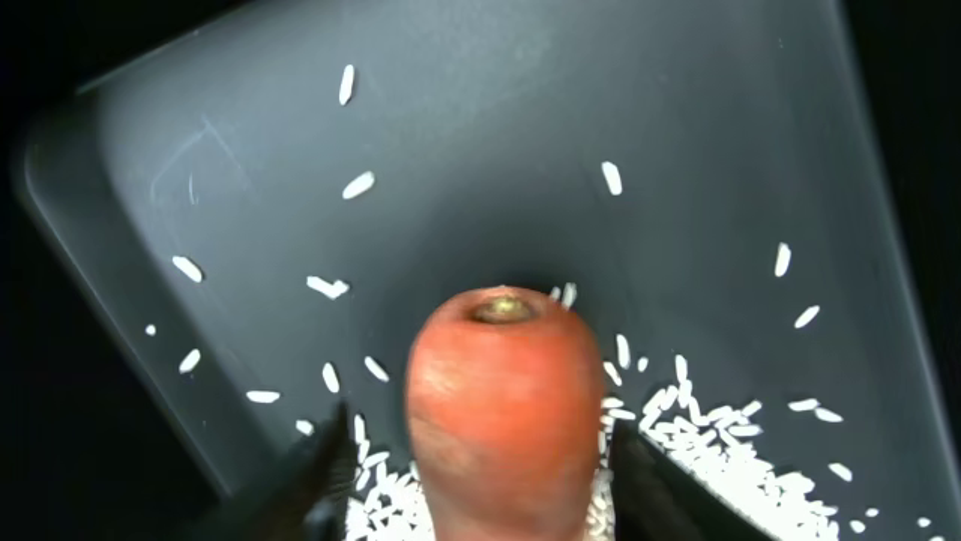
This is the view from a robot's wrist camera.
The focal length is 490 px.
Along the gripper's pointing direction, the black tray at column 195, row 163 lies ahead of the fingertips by 3 cm.
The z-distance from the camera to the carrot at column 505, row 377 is 8 cm.
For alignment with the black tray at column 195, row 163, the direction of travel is left.
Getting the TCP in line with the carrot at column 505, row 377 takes 0 cm to the right and 2 cm up.
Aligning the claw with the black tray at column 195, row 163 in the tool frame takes 6 cm to the left and 5 cm up.
